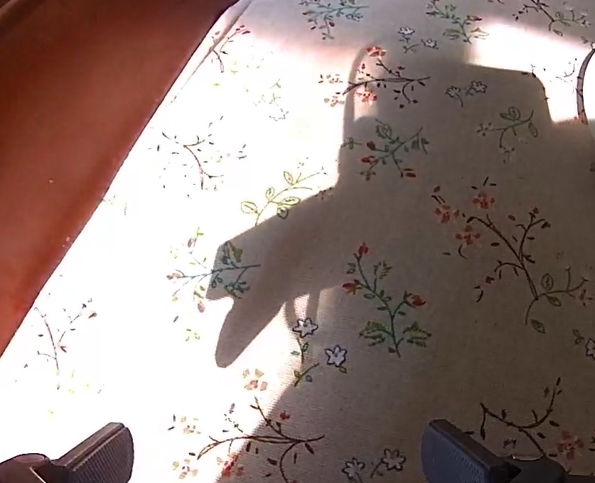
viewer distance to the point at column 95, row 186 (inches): 11.0
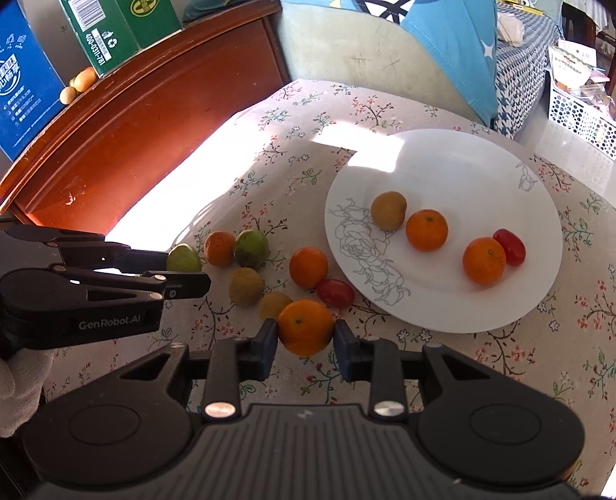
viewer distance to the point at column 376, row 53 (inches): 11.1
